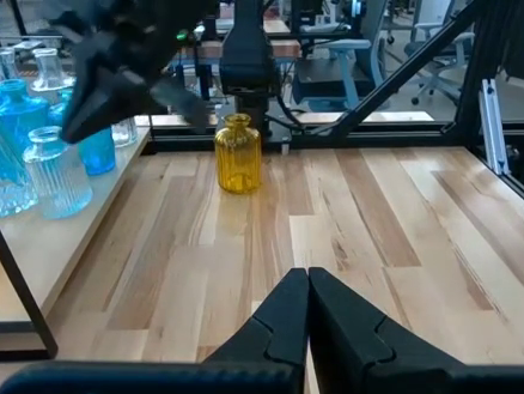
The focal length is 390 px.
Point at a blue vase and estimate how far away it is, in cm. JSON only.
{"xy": [50, 156], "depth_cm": 37.5}
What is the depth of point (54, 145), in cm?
38.3
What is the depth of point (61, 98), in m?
0.46
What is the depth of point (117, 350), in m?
0.32
